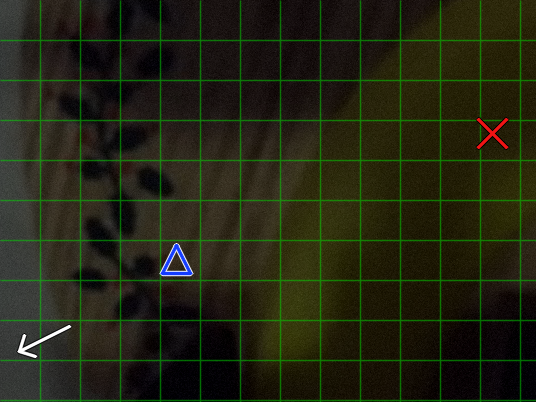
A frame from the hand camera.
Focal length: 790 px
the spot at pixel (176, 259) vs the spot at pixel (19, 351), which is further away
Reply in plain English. The spot at pixel (19, 351) is the farther one.
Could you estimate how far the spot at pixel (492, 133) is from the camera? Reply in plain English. 113 mm.
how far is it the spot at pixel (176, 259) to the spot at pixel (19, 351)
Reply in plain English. Straight line: 65 mm.
